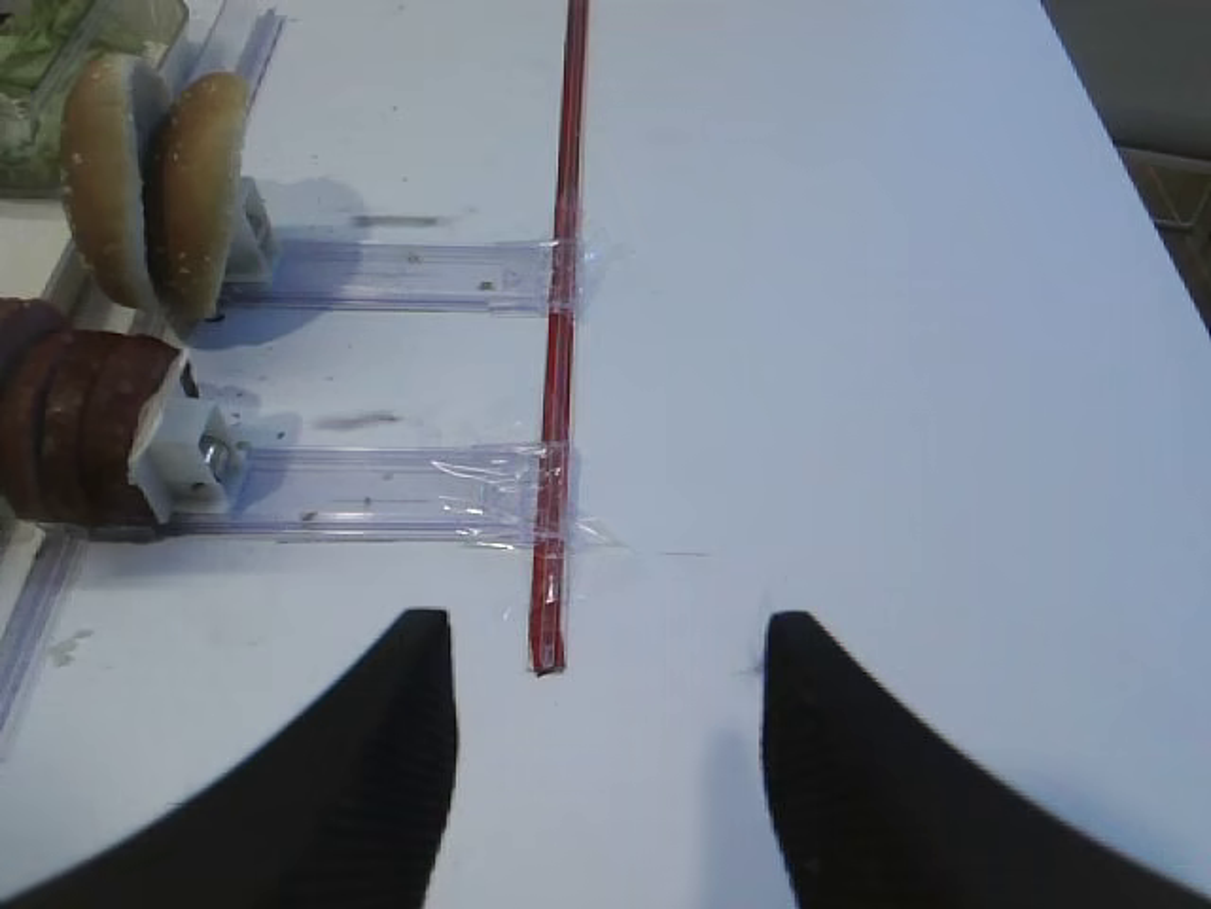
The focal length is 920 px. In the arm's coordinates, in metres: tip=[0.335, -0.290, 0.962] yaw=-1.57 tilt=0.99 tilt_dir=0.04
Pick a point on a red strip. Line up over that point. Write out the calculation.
Red strip: at (549, 591)
Spot straight below the gripper: (641, 891)
Error right in the picture: about -0.029 m
Error up in the picture: about 0.090 m
Picture right, in the arm's axes = (cos(yaw), sin(yaw)) = (cos(-1.57), sin(-1.57)) = (0.001, -1.000)
Picture up, in the arm's axes = (-sin(yaw), cos(yaw)) = (1.000, 0.001)
Move = error right * picture right + error up * picture up = -0.029 * (0.001, -1.000) + 0.090 * (1.000, 0.001) = (0.090, 0.029) m
New position = tip + move = (0.335, -0.290) + (0.090, 0.029) = (0.425, -0.261) m
Distance to move = sqrt(0.090^2 + 0.029^2) = 0.095 m
Lined up before the move (within 0.02 m)? 0.095 >= 0.02, so no
